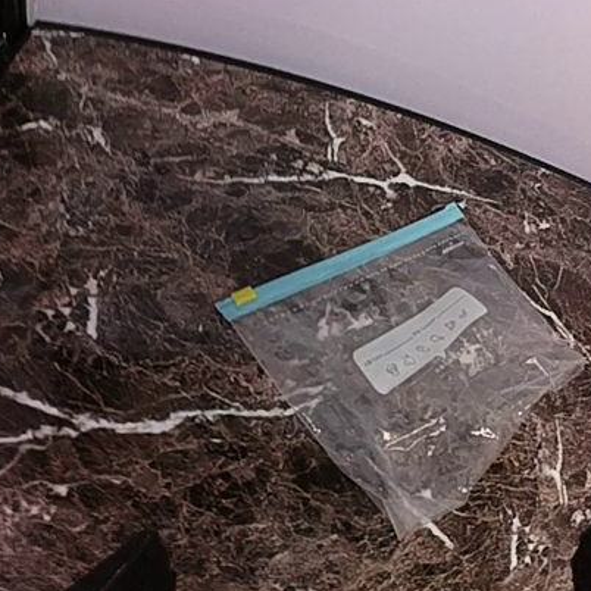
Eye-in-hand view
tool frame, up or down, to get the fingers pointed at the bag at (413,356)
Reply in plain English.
For pointing at the bag at (413,356), the required vertical shift in the tool frame is down.
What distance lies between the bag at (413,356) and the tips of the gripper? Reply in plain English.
approx 25.0 centimetres
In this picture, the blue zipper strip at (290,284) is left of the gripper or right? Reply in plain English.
Left.
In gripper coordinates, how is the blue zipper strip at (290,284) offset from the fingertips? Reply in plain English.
It's 5.3 centimetres left, 4.4 centimetres down and 24.7 centimetres forward in the gripper's frame.
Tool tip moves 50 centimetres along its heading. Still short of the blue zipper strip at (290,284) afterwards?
no
